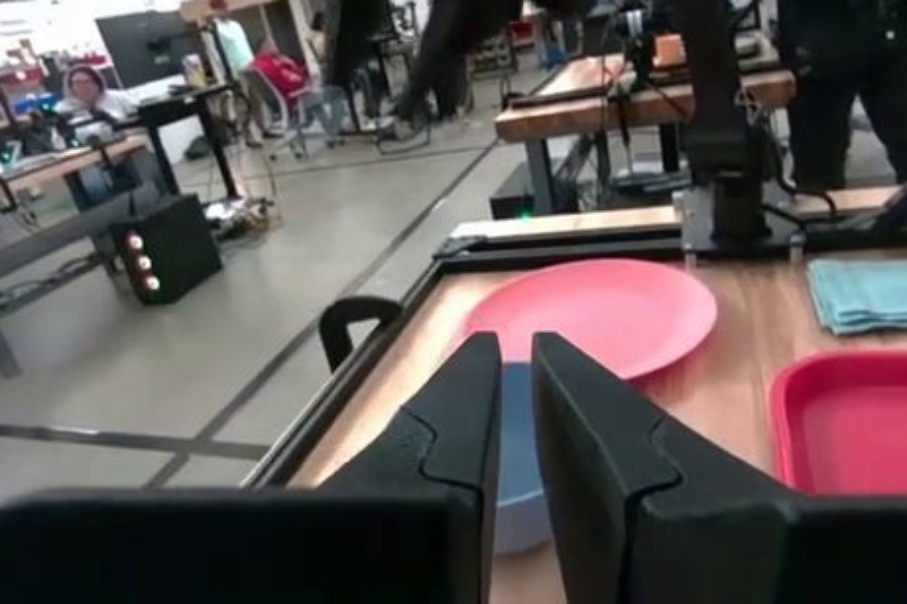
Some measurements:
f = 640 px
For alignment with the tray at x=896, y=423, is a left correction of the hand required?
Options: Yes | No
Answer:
No
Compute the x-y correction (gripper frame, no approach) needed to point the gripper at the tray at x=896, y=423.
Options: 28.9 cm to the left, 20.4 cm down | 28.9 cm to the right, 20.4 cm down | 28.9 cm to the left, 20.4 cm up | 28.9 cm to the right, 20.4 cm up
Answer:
28.9 cm to the right, 20.4 cm down
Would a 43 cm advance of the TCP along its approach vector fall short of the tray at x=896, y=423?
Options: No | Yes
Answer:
No
